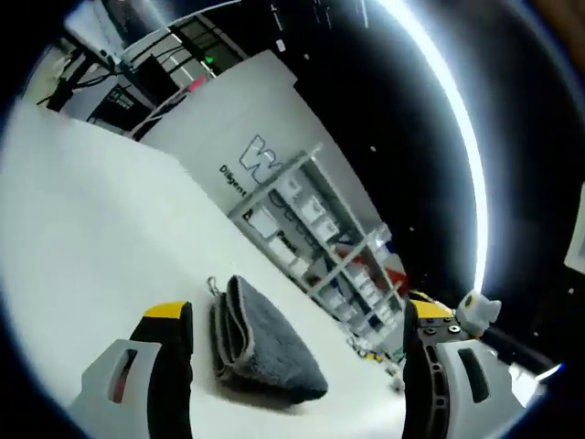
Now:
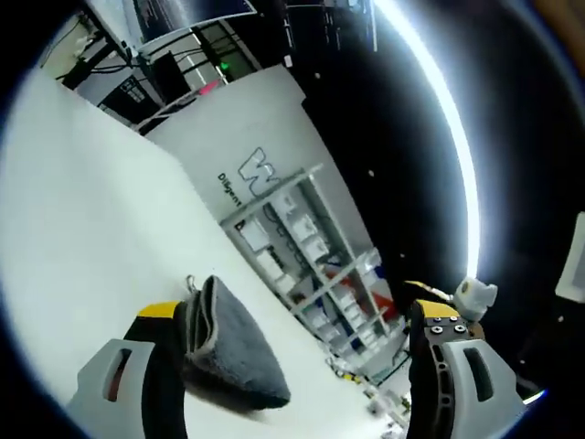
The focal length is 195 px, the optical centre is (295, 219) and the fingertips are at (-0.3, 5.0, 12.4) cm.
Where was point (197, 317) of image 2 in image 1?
[227, 321]
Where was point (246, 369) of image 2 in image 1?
[285, 368]
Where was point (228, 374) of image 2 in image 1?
[271, 377]
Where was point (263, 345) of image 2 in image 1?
[295, 339]
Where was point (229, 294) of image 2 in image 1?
[253, 291]
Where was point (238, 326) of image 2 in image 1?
[268, 323]
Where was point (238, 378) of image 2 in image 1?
[279, 378]
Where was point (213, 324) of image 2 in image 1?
[247, 329]
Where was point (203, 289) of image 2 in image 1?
[227, 291]
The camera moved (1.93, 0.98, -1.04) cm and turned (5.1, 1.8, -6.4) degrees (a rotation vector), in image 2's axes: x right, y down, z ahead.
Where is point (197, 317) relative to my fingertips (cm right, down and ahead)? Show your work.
Match in image 1: (227, 321)
Lens distortion: too large to triangulate
Estimated depth ≈ 20.6 cm
Right of the camera ≈ -12.7 cm
Down from the camera ≈ 12.9 cm
From the fingertips = (right, down, depth) − fingertips = (-12.7, 12.9, 20.6) − (-0.3, 5.0, 12.4) = (-12.4, 7.9, 8.2) cm
Between the fingers? no
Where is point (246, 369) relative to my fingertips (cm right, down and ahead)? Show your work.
Match in image 1: (285, 368)
Lens distortion: too large to triangulate
Estimated depth ≈ 16.4 cm
Right of the camera ≈ -5.5 cm
Down from the camera ≈ 16.9 cm
From the fingertips = (right, down, depth) − fingertips = (-5.5, 16.9, 16.4) − (-0.3, 5.0, 12.4) = (-5.2, 11.9, 4.0) cm
Between the fingers? no
